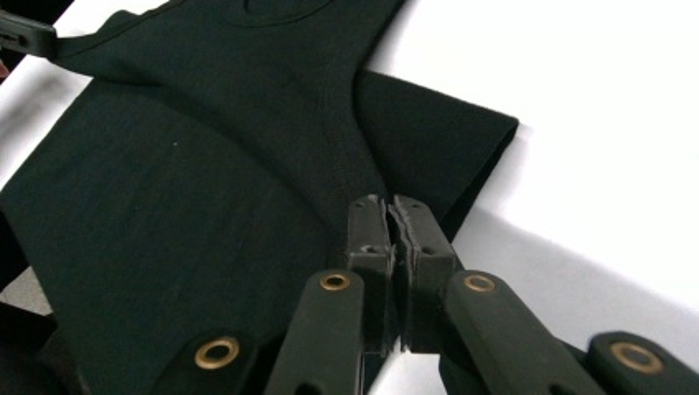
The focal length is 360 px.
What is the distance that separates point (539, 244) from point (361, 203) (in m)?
0.066

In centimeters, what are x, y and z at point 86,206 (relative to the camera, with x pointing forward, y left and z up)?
(25.5, 18.8, -0.7)

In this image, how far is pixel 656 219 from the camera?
0.114 meters

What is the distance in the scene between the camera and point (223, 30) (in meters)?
0.267

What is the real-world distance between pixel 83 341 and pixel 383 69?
0.224m

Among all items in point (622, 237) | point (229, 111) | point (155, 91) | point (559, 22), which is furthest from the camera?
point (155, 91)

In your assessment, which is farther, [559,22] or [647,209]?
[559,22]

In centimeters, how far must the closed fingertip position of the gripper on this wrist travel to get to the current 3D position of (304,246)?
6.1

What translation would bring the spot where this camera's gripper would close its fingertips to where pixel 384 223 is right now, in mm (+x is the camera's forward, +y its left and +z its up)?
(-18, -1, 0)

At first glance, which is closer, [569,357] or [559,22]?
[569,357]

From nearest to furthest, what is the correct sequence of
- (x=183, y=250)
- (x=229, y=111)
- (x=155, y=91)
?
(x=183, y=250)
(x=229, y=111)
(x=155, y=91)

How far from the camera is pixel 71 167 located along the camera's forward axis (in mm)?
286

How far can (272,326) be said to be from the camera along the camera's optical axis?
0.150 m

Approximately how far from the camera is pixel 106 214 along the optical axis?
0.241 metres

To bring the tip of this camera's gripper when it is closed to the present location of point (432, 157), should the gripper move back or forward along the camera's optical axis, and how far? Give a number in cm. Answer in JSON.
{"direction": "forward", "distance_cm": 4.2}

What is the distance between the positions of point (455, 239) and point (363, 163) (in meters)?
0.054

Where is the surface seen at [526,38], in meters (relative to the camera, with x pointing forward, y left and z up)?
(0.160, -0.080, 0.072)

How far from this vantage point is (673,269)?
0.107 metres

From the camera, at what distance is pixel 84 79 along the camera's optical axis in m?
0.356

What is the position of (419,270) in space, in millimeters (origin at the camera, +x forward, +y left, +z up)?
(76, -15, -16)

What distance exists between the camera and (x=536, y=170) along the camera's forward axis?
13.6 cm

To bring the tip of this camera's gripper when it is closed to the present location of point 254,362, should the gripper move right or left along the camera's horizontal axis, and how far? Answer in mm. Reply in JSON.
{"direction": "left", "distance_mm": 23}

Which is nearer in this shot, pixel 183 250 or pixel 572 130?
pixel 572 130

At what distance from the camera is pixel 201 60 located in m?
0.258

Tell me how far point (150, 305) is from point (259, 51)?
16.7 cm

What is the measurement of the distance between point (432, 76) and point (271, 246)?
0.372ft

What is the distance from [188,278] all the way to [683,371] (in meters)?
0.188
